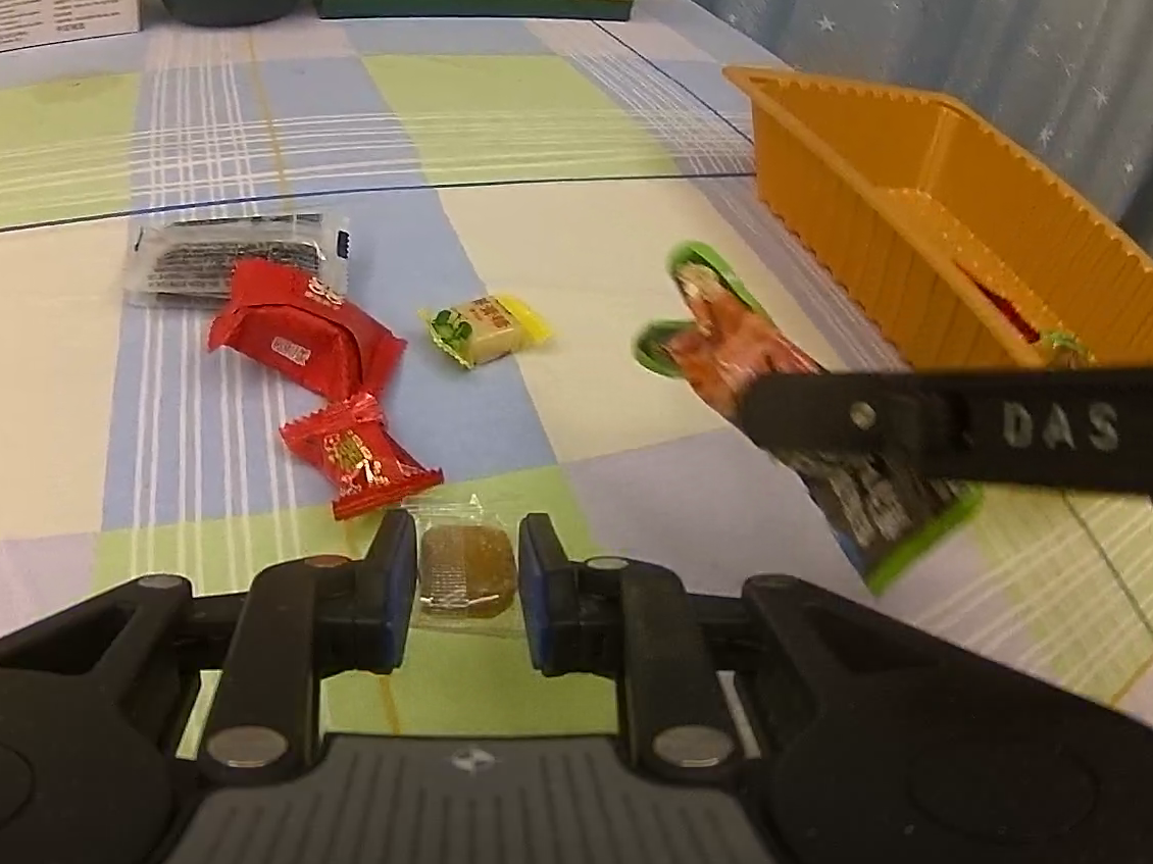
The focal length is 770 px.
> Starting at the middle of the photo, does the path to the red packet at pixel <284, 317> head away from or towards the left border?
towards
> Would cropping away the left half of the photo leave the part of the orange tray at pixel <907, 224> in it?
yes
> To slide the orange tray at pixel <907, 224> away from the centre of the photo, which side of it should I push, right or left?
left
